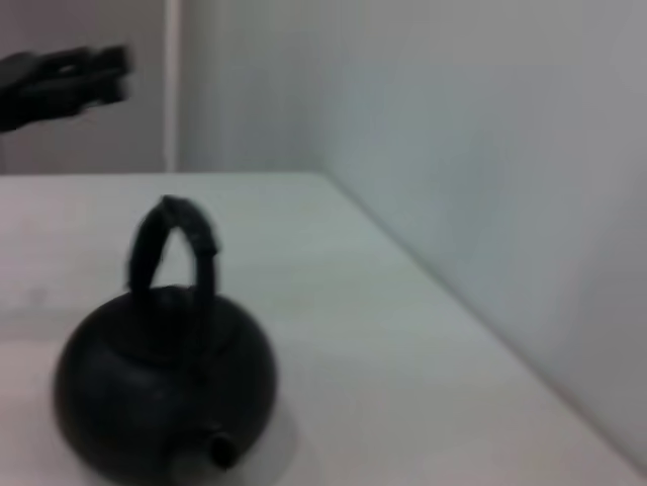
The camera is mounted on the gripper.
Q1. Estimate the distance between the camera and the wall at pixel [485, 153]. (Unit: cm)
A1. The wall at pixel [485, 153] sits 53.5 centimeters from the camera.

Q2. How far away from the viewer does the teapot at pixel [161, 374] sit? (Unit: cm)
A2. From the look of it, the teapot at pixel [161, 374] is 30.8 centimeters from the camera.

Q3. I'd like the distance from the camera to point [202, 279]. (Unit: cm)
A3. From the viewpoint of this photo, point [202, 279] is 29.7 centimeters away.

